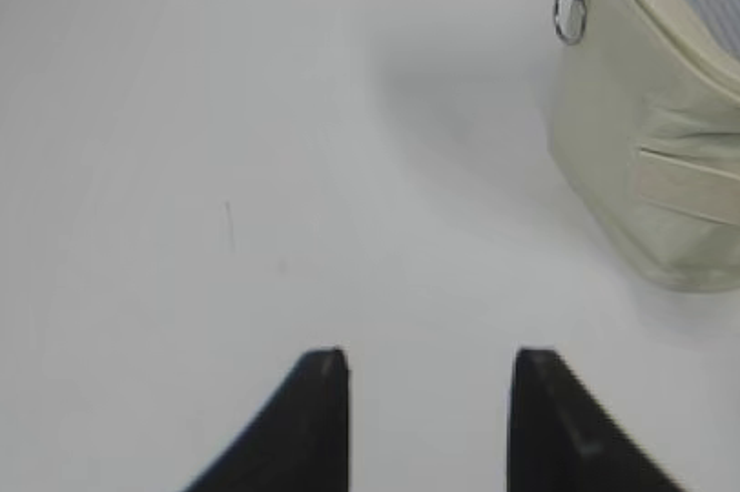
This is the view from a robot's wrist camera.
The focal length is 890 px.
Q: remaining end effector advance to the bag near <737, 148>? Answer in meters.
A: The forward offset of the bag near <737, 148> from the gripper's fingertips along the gripper's axis is 0.252 meters.
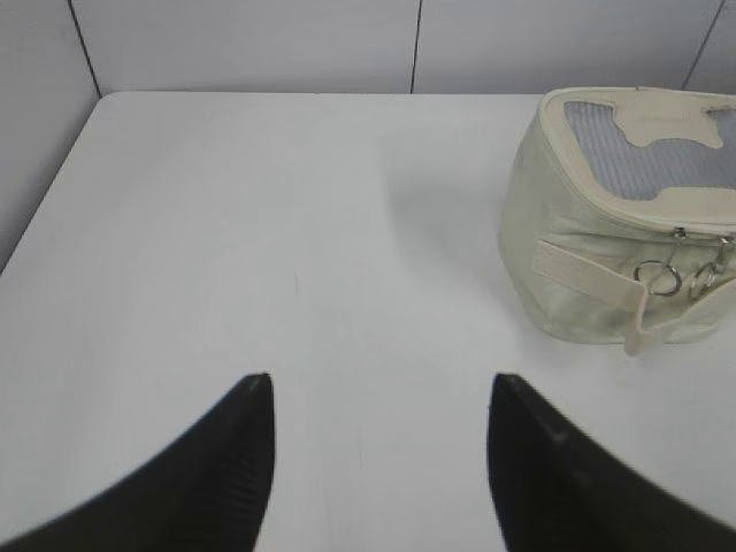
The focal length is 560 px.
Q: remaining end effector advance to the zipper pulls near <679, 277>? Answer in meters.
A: The forward offset of the zipper pulls near <679, 277> from the gripper's fingertips along the gripper's axis is 0.244 meters.
